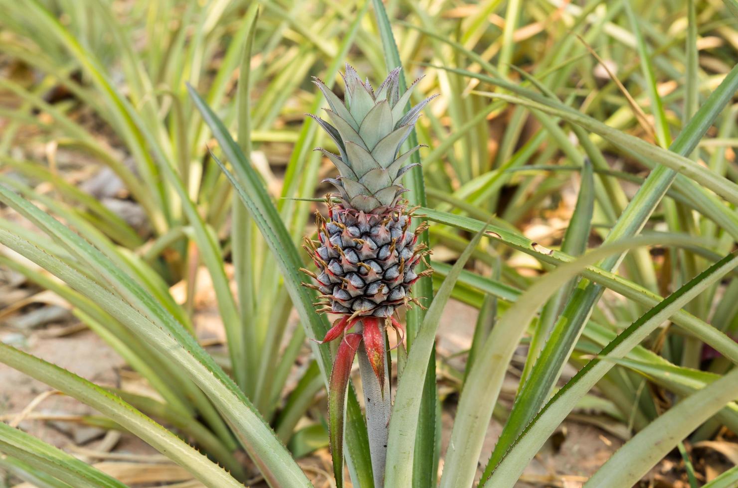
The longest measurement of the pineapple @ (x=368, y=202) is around 0.221 m.
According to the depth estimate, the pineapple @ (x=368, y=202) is 0.850 m from the camera.
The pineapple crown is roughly 0.098 m across.
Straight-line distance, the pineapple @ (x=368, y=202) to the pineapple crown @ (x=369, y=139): 0.060 m.
